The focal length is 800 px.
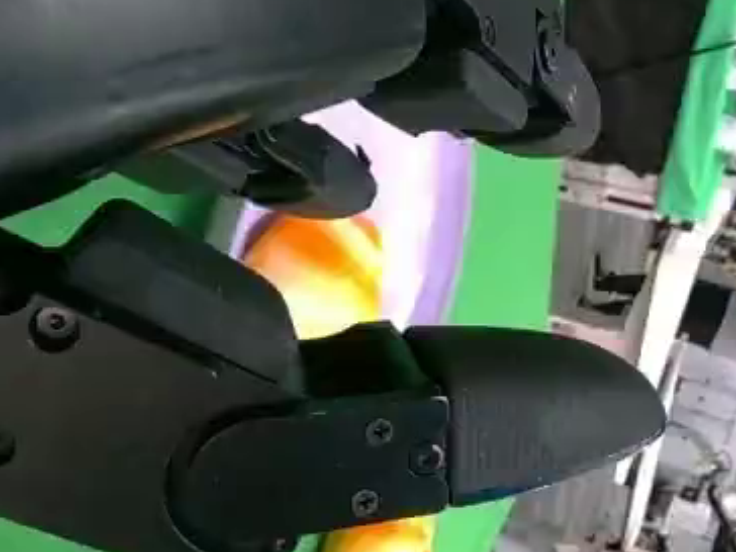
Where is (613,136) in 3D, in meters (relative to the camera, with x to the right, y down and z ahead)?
(0.342, -0.195, 1.084)

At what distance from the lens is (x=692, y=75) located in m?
0.979

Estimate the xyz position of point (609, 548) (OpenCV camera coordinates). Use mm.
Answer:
(873, 991, 2804)

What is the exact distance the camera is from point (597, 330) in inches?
56.12

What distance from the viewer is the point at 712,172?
1066mm

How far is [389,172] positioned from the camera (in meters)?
0.365

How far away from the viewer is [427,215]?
0.403 meters

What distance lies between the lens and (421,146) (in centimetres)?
38.3

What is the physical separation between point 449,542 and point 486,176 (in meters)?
0.305

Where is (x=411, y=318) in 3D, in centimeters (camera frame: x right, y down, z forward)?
(2.3, 2.2, 41.3)

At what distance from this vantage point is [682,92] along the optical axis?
3.275ft

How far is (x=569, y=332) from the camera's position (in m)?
1.450

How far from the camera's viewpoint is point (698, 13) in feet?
3.043

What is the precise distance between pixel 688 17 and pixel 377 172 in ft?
2.460
